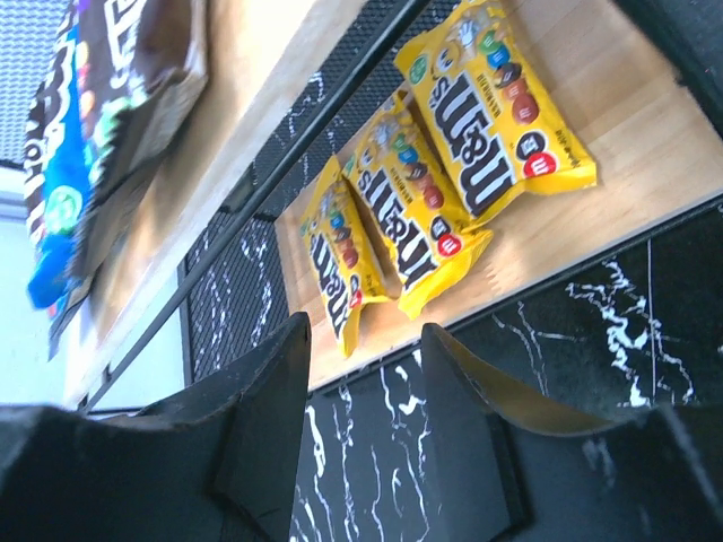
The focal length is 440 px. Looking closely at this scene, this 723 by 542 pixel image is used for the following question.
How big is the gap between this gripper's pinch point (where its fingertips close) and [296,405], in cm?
3.3

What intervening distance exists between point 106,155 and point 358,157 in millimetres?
184

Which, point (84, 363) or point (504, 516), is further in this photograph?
point (84, 363)

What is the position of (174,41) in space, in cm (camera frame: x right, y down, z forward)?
(-3.8, -4.6, 8.7)

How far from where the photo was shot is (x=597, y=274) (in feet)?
0.626

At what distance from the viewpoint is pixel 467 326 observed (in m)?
0.241

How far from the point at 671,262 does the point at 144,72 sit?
0.185 meters

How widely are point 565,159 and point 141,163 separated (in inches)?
5.82

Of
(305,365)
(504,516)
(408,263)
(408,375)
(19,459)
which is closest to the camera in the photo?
(19,459)

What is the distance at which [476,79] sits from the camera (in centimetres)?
20.2

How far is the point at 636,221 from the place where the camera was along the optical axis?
167 mm

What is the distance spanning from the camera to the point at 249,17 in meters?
0.081

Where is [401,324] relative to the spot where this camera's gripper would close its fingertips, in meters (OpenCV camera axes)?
(0.023, 0.009, 0.111)

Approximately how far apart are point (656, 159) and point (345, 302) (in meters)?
0.167

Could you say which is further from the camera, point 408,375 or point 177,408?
point 408,375

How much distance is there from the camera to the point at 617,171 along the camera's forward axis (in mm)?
173

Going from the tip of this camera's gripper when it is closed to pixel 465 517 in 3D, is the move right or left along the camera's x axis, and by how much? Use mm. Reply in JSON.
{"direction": "right", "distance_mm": 21}

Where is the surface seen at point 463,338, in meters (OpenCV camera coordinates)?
(0.054, 0.034, 0.243)

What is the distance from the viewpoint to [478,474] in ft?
0.246

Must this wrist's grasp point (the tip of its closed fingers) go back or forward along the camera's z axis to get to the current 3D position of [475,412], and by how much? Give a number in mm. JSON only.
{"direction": "back", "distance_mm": 72}

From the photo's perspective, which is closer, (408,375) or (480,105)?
(480,105)

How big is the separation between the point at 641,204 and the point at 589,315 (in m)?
0.052

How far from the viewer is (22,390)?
522 mm

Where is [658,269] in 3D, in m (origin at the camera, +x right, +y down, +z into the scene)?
(0.115, -0.003, 0.173)

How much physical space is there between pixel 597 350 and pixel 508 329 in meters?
0.043

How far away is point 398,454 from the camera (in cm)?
27.4

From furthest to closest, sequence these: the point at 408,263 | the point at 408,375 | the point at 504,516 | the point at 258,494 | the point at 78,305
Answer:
the point at 408,375 > the point at 408,263 > the point at 78,305 > the point at 258,494 > the point at 504,516
